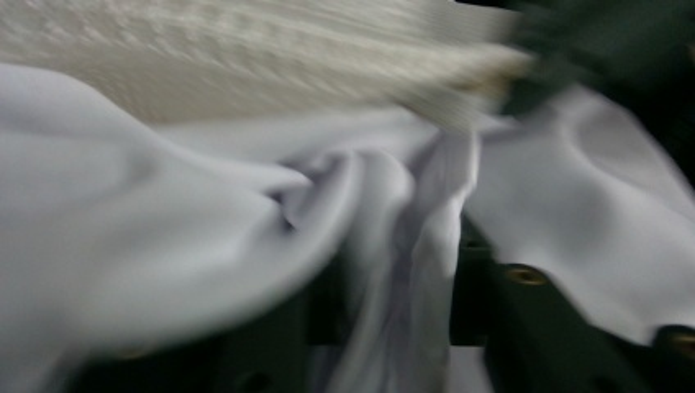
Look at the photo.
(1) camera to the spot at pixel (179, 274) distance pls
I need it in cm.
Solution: 7.5 centimeters
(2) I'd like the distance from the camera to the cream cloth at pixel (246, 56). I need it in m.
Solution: 0.129 meters
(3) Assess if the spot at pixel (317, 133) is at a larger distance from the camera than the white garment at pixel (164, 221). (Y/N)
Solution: Y
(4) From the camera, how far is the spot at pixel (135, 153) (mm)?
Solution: 98 millimeters
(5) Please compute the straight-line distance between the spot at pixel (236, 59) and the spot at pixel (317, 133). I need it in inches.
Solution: 1.6 inches
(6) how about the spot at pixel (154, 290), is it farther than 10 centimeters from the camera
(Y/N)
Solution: N
